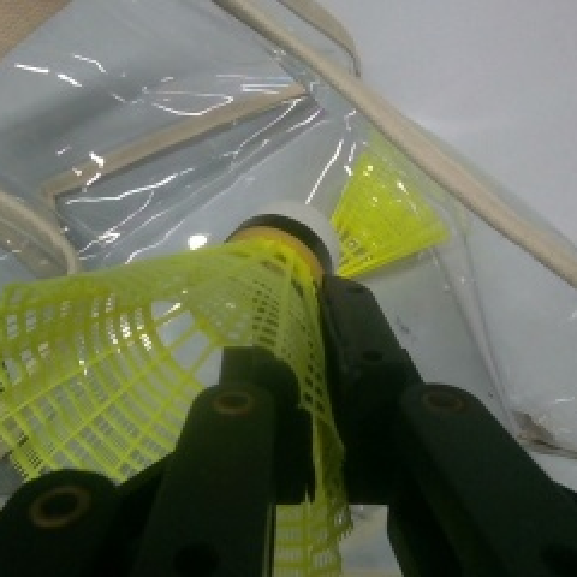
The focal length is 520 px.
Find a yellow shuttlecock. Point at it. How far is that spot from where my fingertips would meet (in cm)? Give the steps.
Where the fingertips would meet: pixel (302, 323), depth ≈ 11.4 cm
Yellow shuttlecock: pixel (385, 222), depth ≈ 29.7 cm
Ahead = object depth − fingertip depth = 29.7 − 11.4 = 18.3 cm
Right of the fingertips ≈ 6.3 cm
Down from the fingertips ≈ -4.5 cm
Distance = √(ahead² + right² + down²) = √(18.3² + 6.3² + (-4.5)²) = 19.9 cm
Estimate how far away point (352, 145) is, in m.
0.313
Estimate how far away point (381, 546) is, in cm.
28.0
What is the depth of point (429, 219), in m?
0.308
